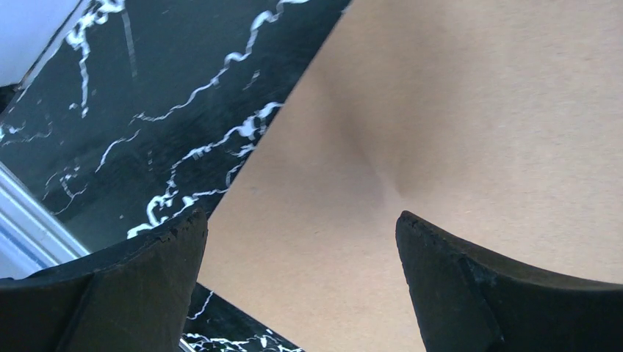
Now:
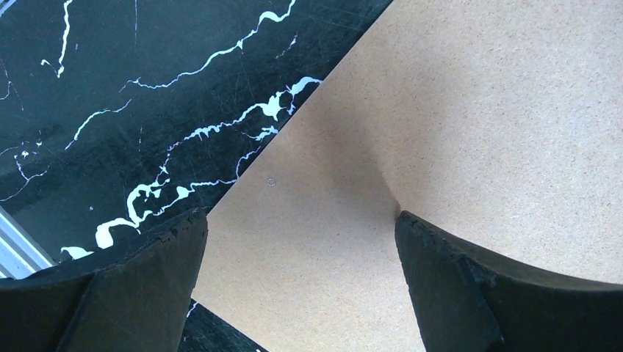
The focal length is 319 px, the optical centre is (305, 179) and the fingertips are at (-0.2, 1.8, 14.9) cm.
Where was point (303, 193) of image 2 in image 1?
[281, 198]
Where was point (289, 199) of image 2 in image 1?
[270, 204]
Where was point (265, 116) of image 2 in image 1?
[242, 136]
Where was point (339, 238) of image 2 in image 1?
[318, 236]
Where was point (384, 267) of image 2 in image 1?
[360, 259]
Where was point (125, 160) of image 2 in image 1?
[141, 177]
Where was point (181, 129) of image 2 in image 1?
[179, 151]
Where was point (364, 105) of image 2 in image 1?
[318, 124]
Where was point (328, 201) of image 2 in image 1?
[303, 204]
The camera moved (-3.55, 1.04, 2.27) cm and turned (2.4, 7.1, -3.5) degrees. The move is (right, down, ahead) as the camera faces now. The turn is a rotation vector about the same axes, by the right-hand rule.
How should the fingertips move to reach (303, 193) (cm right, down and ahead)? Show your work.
Same point in image 1: (281, 198)
Lens distortion: small
Without the rotation = (281, 198) rotated by (-2.4, -7.1, 3.5) degrees = (239, 209)
Shift in x = 239 − 303 = -64 px
Pixels from centre = 239 − 305 = -66 px
Depth = (focal length × move right − pixels from centre × move ahead) ÷ shift = (319 × (-3.55) − (-66) × 2.27) ÷ (-64) = (-1132.45 − (-149.82)) ÷ (-64) = -982.63 ÷ (-64) = 15.4 cm
Right of the camera = (x − centre x) × depth ÷ focal length = (303 − 305) × 15.4 ÷ 319 = -0.1 cm
Down from the camera = (y − centre y) × depth ÷ focal length = (193 − 179) × 15.4 ÷ 319 = 0.7 cm
Offset = (right, down, depth) − fingertips = (-0.1, 0.7, 15.4) − (-0.2, 1.8, 14.9) = (0.1, -1.1, 0.5) cm
Between the fingers? maybe
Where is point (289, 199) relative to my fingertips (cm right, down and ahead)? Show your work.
Same point in image 1: (270, 204)
Lens distortion: small
Without the rotation = (270, 204) rotated by (-2.4, -7.1, 3.5) degrees = (227, 215)
Shift in x = 227 − 289 = -62 px
Pixels from centre = 227 − 305 = -78 px
Depth = (focal length × move right − pixels from centre × move ahead) ÷ shift = (319 × (-3.55) − (-78) × 2.27) ÷ (-62) = (-1132.45 − (-177.06)) ÷ (-62) = -955.39 ÷ (-62) = 15.4 cm
Right of the camera = (x − centre x) × depth ÷ focal length = (289 − 305) × 15.4 ÷ 319 = -0.8 cm
Down from the camera = (y − centre y) × depth ÷ focal length = (199 − 179) × 15.4 ÷ 319 = 1.0 cm
Offset = (right, down, depth) − fingertips = (-0.8, 1.0, 15.4) − (-0.2, 1.8, 14.9) = (-0.6, -0.8, 0.5) cm
Between the fingers? maybe
